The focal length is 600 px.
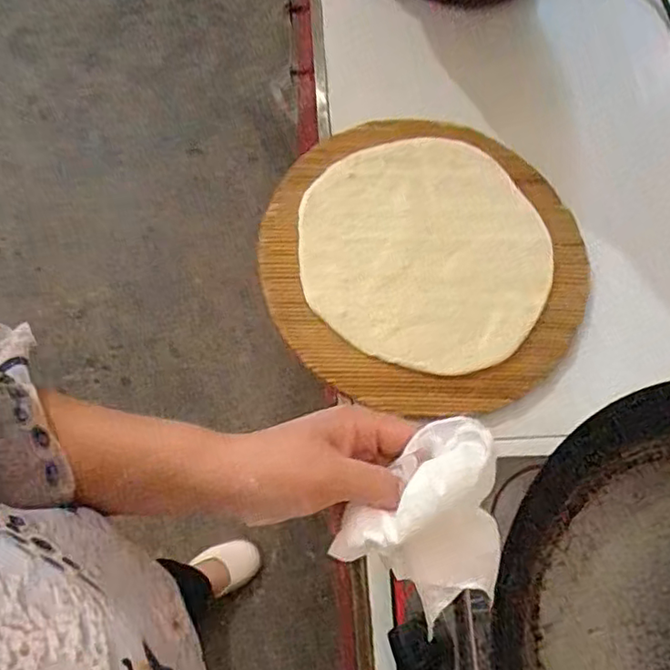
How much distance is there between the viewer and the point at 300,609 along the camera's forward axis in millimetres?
1263

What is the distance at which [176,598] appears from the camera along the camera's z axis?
39.0 centimetres

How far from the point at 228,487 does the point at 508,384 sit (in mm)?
387

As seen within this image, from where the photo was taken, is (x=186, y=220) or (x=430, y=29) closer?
(x=186, y=220)

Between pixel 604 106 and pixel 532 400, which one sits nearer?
pixel 532 400

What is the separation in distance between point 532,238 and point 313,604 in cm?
92.9

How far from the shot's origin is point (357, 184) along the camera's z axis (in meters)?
0.710

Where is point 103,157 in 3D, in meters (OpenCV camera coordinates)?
(-0.191, -0.146, 0.496)

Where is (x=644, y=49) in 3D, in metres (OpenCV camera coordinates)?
(0.426, -0.393, 0.827)

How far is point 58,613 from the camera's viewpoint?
0.237 meters

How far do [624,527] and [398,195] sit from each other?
42.4cm

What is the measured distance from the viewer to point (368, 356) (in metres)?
0.632

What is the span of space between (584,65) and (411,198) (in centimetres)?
37.8

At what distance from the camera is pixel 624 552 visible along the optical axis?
0.449 metres

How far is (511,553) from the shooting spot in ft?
1.325

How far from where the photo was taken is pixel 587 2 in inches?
32.33

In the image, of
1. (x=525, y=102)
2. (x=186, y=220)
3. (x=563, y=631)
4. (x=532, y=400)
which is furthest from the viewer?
(x=525, y=102)

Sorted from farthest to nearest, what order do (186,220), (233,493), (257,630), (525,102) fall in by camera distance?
(257,630)
(525,102)
(186,220)
(233,493)

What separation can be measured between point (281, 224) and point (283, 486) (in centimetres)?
43.2

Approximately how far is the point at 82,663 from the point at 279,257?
493 millimetres

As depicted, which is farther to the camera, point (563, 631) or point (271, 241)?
point (271, 241)

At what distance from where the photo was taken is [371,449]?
352 mm

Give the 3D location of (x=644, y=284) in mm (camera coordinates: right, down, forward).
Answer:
(456, -75, 886)
